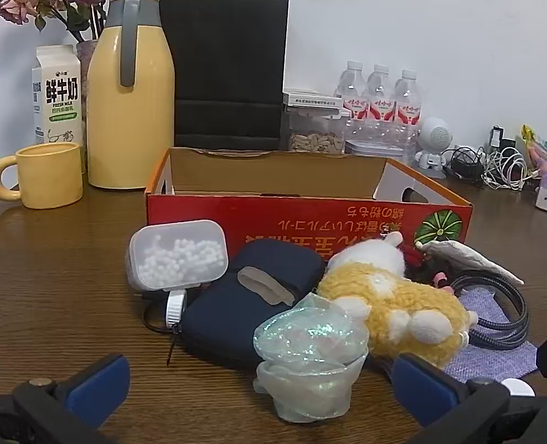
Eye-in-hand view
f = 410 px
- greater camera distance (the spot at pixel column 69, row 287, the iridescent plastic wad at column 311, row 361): The spot at pixel column 69, row 287.
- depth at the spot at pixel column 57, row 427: 7 cm.
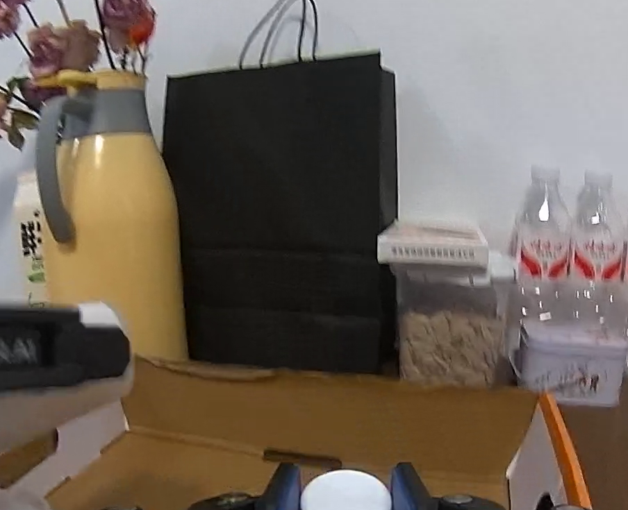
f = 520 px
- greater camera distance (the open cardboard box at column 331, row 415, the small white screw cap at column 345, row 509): The open cardboard box.
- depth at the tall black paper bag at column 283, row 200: 52 cm.
